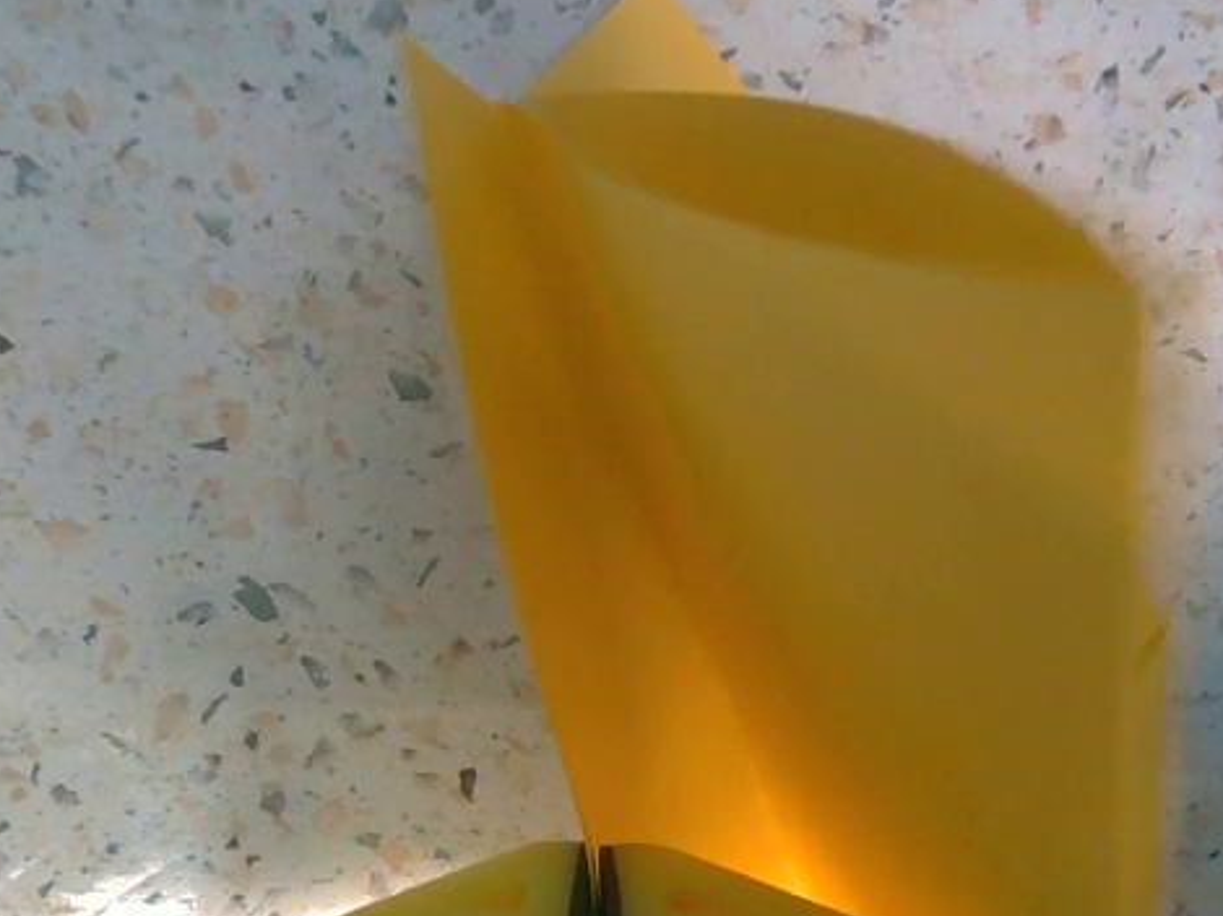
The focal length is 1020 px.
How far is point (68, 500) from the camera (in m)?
0.098
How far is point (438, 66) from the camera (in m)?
0.097
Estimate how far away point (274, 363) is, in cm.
9.9
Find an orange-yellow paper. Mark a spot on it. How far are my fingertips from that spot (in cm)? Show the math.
Where the fingertips would meet: pixel (596, 891), depth ~ 9.3 cm
Orange-yellow paper: pixel (805, 376), depth ~ 10.4 cm
Ahead = object depth - fingertip depth = 10.4 - 9.3 = 1.1 cm
Right of the fingertips ~ 2.2 cm
Down from the fingertips ~ -4.9 cm
Distance = sqrt(ahead**2 + right**2 + down**2) = sqrt(1.1**2 + 2.2**2 + (-4.9)**2) = 5.5 cm
